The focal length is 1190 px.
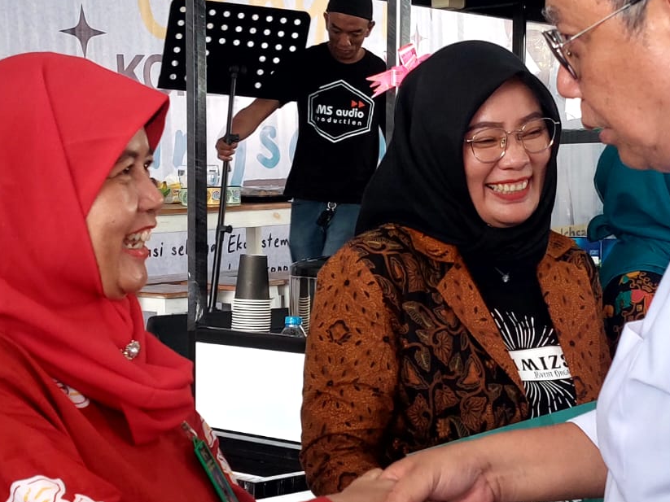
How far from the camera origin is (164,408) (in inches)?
66.5

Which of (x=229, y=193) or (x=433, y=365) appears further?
(x=229, y=193)

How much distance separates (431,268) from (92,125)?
2.82 feet

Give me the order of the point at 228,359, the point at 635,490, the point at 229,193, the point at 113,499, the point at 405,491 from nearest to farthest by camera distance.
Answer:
the point at 635,490 < the point at 113,499 < the point at 405,491 < the point at 228,359 < the point at 229,193

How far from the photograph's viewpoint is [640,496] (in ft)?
3.97

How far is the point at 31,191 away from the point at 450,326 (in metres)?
0.91

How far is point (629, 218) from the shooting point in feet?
11.1

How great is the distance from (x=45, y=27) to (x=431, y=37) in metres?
2.81

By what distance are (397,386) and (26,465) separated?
907 millimetres

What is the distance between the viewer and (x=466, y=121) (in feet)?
7.71

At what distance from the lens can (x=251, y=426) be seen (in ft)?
14.3

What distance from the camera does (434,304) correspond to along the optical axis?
224 centimetres

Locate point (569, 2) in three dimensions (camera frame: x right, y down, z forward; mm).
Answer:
(264, -280, 1335)

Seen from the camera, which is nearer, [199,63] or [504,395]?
[504,395]

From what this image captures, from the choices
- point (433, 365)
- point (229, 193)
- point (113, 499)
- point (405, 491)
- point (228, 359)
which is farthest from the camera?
point (229, 193)

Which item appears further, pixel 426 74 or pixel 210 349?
pixel 210 349

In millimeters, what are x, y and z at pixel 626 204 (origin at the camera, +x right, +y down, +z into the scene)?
(840, -134, 3391)

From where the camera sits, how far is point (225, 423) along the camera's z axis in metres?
4.46

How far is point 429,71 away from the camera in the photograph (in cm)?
243

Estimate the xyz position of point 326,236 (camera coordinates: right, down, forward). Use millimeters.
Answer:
(-40, -68, 5644)

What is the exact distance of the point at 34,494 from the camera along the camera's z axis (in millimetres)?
1404

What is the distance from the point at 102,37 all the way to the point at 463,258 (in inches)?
240

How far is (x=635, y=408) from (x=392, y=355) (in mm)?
995
